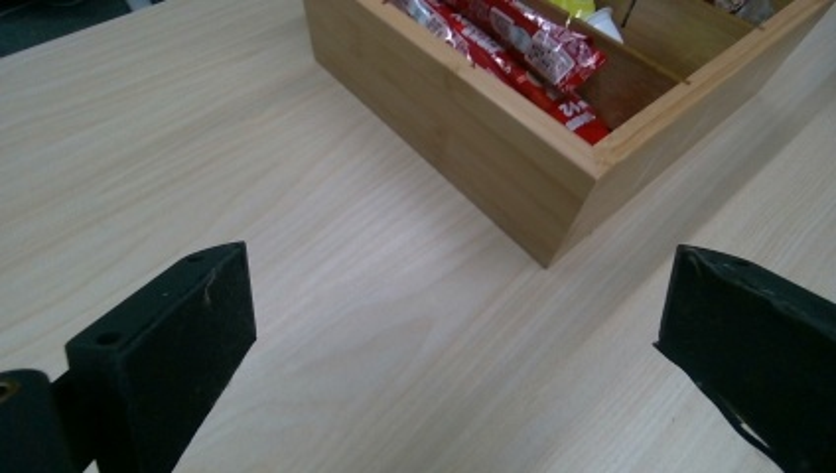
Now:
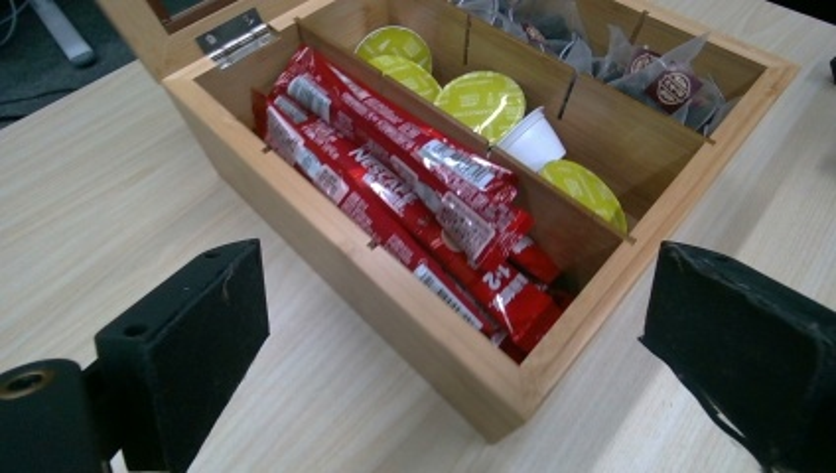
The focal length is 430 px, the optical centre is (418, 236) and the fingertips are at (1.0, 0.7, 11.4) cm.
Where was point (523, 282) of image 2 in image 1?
[591, 117]
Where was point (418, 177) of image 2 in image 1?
[513, 22]
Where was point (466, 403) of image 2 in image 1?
[530, 218]
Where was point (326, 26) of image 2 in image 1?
out of view
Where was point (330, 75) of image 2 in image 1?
out of view
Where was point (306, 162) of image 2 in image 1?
[417, 13]
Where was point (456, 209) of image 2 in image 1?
[544, 43]
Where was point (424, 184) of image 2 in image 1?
[518, 27]
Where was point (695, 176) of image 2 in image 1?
[744, 48]
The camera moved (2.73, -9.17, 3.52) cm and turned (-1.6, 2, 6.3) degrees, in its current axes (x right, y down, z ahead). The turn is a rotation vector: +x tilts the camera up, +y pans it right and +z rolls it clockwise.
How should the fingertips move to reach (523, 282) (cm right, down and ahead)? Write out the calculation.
Match in image 1: (591, 117)
Lens distortion: small
Without the rotation = (591, 117) rotated by (1.6, -2, -6.3) degrees = (561, 88)
Shift in y = 88 - 282 = -194 px
Pixels from centre = 88 - 236 = -148 px
Depth = (focal length × move down - pixels from centre × move ahead) / shift = (430 × (-9.17) - (-148) × 3.52) / (-194) = (-3943.1 - (-520.96)) / (-194) = -3422.14 / (-194) = 17.6 cm
Right of the camera = (x - centre x) × depth / focal length = (523 - 418) × 17.6 / 430 = 4.3 cm
Down from the camera = (y - centre y) × depth / focal length = (282 - 236) × 17.6 / 430 = 1.9 cm
Offset = (right, down, depth) - fingertips = (4.3, 1.9, 17.6) - (1.0, 0.7, 11.4) = (3.3, 1.2, 6.2) cm
Would closing now pinch that exact spot? no
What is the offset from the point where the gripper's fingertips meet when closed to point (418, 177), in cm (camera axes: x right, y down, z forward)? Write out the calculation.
Match in image 1: (513, 22)
Lens distortion: small
Without the rotation = (513, 22) rotated by (1.6, -2, -6.3) degrees = (474, 0)
Shift in y = 0 - 177 = -177 px
Pixels from centre = 0 - 236 = -236 px
Depth = (focal length × move down - pixels from centre × move ahead) / shift = (430 × (-9.17) - (-236) × 3.52) / (-177) = (-3943.1 - (-830.72)) / (-177) = -3112.38 / (-177) = 17.6 cm
Right of the camera = (x - centre x) × depth / focal length = (418 - 418) × 17.6 / 430 = 0.0 cm
Down from the camera = (y - centre y) × depth / focal length = (177 - 236) × 17.6 / 430 = -2.4 cm
Offset = (right, down, depth) - fingertips = (0.0, -2.4, 17.6) - (1.0, 0.7, 11.4) = (-1.0, -3.1, 6.2) cm
Would closing now pinch that exact spot? no
